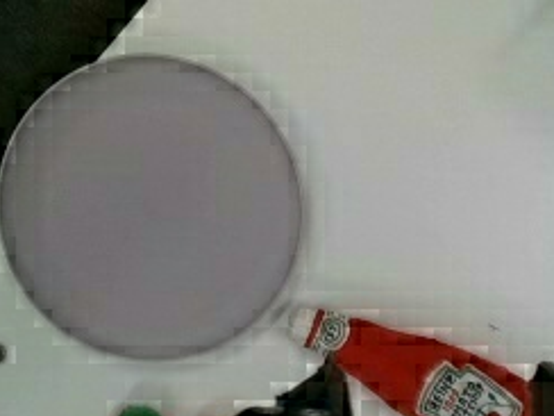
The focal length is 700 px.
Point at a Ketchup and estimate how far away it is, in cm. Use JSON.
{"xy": [448, 389], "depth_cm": 55.6}
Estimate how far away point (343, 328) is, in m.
0.572
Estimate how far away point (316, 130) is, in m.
0.576
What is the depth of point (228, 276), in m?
0.559
